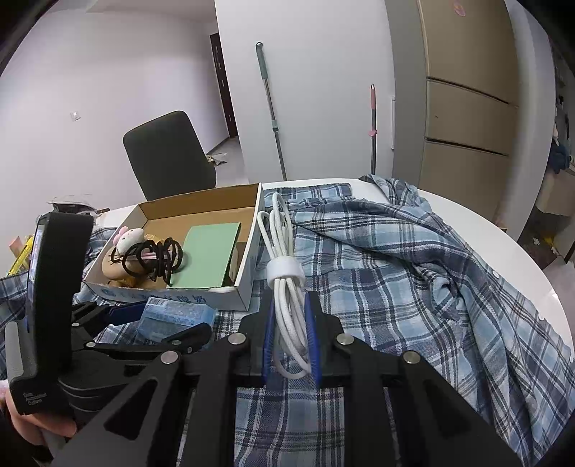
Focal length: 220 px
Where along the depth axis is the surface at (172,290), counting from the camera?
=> Around 18.8 cm
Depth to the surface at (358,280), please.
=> Around 21.8 cm
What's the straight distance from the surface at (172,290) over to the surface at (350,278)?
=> Around 17.9 cm
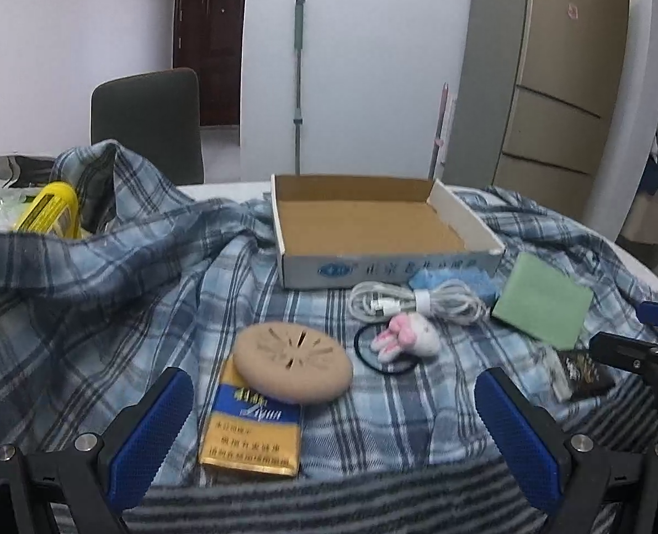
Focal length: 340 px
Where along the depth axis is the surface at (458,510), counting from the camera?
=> Around 13.2 cm
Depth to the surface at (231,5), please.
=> Around 286.7 cm
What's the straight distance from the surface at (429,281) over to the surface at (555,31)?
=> Around 112.7 cm
